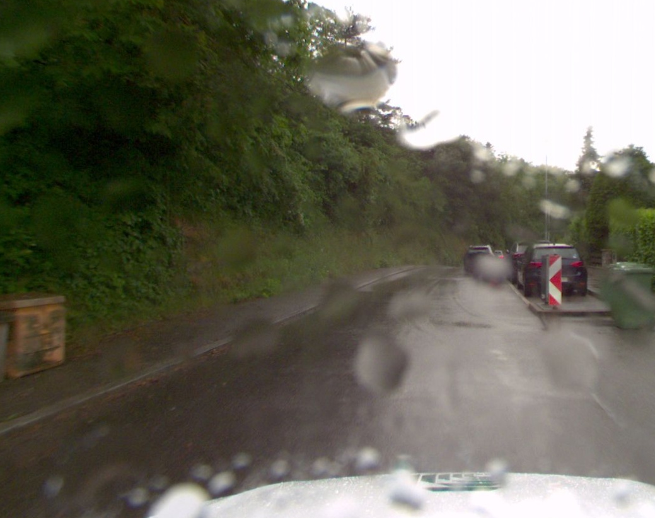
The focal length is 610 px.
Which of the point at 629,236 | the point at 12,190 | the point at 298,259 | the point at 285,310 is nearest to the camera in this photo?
the point at 12,190

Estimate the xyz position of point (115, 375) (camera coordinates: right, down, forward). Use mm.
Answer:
(-2269, 1272, 7483)

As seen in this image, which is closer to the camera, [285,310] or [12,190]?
[12,190]

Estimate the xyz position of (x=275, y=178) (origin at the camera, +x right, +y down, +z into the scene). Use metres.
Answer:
(-1.44, -2.47, 19.54)

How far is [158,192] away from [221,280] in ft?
11.5

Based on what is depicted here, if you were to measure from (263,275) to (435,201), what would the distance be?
1848 inches

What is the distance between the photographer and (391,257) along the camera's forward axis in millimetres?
39673

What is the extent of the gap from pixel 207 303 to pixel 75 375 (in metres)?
6.43

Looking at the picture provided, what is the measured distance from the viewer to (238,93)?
8.22 metres

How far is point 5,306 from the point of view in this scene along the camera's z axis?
7.35 meters

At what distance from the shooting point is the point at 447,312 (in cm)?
1282

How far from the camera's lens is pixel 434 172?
71314 millimetres

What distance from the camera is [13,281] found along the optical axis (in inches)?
354

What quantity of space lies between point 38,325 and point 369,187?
25.3 m

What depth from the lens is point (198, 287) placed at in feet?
46.2

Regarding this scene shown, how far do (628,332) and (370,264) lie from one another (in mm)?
22313

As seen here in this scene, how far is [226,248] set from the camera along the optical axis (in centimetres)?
1580

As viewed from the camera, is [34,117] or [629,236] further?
[629,236]

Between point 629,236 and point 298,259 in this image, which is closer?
point 629,236

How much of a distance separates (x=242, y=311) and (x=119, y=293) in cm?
268

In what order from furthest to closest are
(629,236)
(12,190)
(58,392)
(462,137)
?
(462,137)
(629,236)
(12,190)
(58,392)

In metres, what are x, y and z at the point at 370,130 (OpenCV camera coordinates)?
(3.31, -8.80, 42.45)

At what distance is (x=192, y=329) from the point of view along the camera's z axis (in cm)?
1092
